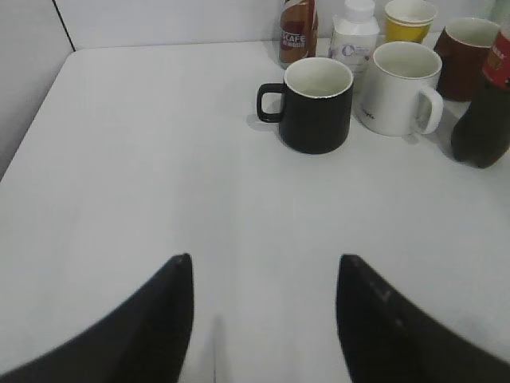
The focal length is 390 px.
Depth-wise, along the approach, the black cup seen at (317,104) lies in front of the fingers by 341 mm.
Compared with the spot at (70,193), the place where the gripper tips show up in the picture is lower.
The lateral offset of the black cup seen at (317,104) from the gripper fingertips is 65 mm to the right.
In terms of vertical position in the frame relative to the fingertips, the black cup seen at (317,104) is further up.
